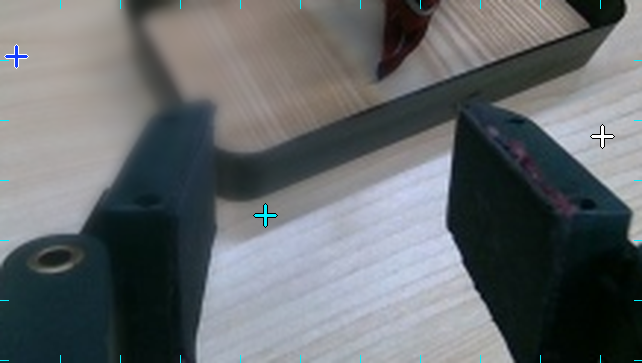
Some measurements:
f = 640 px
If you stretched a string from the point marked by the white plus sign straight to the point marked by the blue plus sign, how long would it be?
Around 0.244 m, point to point.
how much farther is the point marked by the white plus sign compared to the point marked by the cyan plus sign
Around 0.045 m, I think.
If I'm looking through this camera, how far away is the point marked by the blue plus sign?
0.245 m or so.
